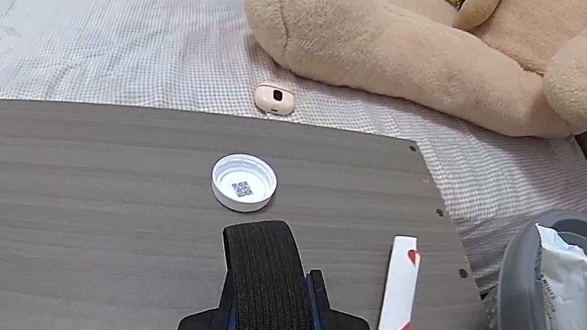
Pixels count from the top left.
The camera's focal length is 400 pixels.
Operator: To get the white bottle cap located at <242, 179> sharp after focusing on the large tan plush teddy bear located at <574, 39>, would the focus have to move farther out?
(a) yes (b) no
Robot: (b)
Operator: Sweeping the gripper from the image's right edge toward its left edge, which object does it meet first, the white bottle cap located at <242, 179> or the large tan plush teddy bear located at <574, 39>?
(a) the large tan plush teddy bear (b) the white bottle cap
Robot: (a)
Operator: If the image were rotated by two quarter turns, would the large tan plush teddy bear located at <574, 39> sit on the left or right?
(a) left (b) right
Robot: (a)
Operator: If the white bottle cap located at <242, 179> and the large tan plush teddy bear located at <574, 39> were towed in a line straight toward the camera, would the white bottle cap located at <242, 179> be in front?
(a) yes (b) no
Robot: (a)
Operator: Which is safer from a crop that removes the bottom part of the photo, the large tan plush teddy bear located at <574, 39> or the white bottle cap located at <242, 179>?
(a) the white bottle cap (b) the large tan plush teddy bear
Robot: (b)
